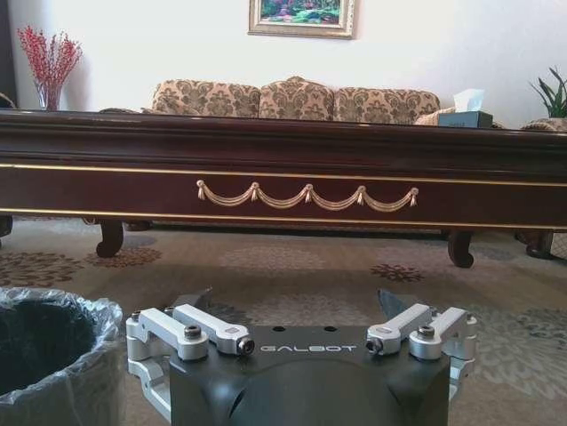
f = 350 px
How far does the camera sit from the spot at pixel (417, 64)? Round it. Spell it out.
Answer: two hundred sixty-eight centimetres
Need the camera-distance difference: the dark table at (292, 170) minus the spot at pixel (65, 314). Round it. Spell it out.
Answer: twenty-eight centimetres
Tell me: the spot at pixel (173, 245) or the spot at pixel (498, 52), which is nearer the camera?
Answer: the spot at pixel (173, 245)
What's the distance from my viewpoint to the spot at pixel (129, 226)? Round it. Spell it out.
Answer: one hundred eighty-seven centimetres
Is the spot at pixel (467, 253) more than 200 centimetres from where the picture was taken?
Answer: no
What's the range from the camera to the spot at pixel (172, 270)? Round it. Spell it out.
Answer: one hundred thirty-one centimetres
Estimate the distance that separates the dark table at (292, 170) and the spot at pixel (417, 64). Round it. Spell it out.
Answer: two hundred forty-six centimetres
